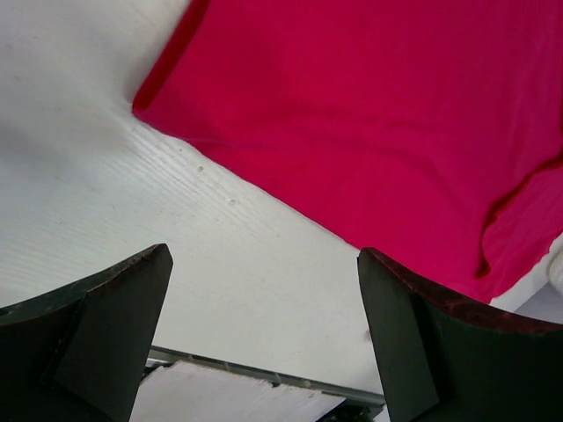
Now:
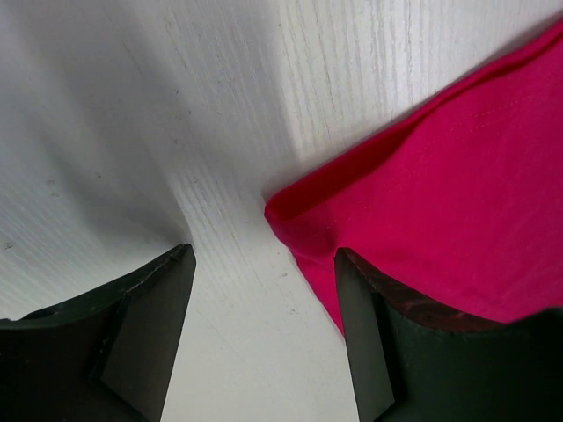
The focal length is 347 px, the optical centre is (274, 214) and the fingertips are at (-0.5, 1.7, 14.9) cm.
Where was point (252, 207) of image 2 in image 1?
[125, 115]
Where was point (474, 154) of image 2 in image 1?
out of view
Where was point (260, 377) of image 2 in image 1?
[248, 274]
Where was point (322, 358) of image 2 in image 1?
[293, 238]
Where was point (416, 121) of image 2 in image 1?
out of view
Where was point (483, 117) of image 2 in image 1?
out of view
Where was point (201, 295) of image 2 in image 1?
[139, 213]
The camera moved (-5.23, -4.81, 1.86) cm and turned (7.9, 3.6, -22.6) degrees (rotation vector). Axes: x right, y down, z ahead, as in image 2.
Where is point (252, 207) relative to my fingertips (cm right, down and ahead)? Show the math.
Same point in image 1: (125, 115)
Lens distortion: small
Without the rotation = (125, 115) rotated by (-7.9, -3.6, 22.6) degrees = (146, 110)
Shift in x = 146 - 252 = -106 px
Pixels from centre = 146 - 274 = -128 px
Depth = (focal length · move right - pixels from centre · move ahead) / shift = (347 · (-5.23) - (-128) · 1.86) / (-106) = (-1814.81 - (-238.08)) / (-106) = -1576.73 / (-106) = 14.9 cm
Right of the camera = (x - centre x) · depth / focal length = (252 - 274) · 14.9 / 347 = -0.9 cm
Down from the camera = (y - centre y) · depth / focal length = (207 - 214) · 14.9 / 347 = -0.3 cm
Offset = (right, down, depth) - fingertips = (-0.9, -0.3, 14.9) - (-0.5, 1.7, 14.9) = (-0.4, -2.0, 0.0) cm
Between the fingers? maybe
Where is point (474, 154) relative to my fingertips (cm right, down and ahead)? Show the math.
Same point in image 1: out of view, so can't triangulate
Depth by eye ≈ 16.0 cm
Right of the camera = (x - centre x) · depth / focal length = (474 - 274) · 16.0 / 347 = 9.2 cm
Down from the camera = (y - centre y) · depth / focal length = (154 - 214) · 16.0 / 347 = -2.8 cm
Offset = (right, down, depth) - fingertips = (9.2, -2.8, 16.0) - (-0.5, 1.7, 14.9) = (9.7, -4.5, 1.1) cm
Between the fingers? no
